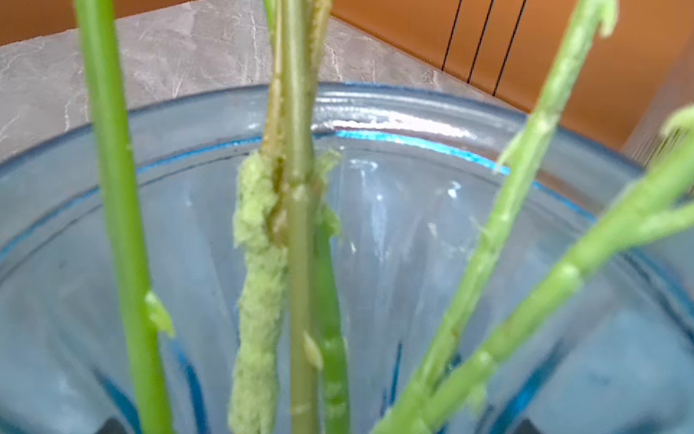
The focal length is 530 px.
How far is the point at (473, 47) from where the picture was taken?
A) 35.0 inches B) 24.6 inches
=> B
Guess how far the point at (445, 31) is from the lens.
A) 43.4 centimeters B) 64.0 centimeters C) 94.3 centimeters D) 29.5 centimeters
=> B
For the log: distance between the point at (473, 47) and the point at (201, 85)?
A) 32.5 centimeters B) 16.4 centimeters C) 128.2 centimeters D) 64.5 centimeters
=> A
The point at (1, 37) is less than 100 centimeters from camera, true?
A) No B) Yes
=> B
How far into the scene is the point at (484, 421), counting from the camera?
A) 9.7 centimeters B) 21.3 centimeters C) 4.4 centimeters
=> A
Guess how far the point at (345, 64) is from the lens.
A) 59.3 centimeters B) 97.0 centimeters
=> A
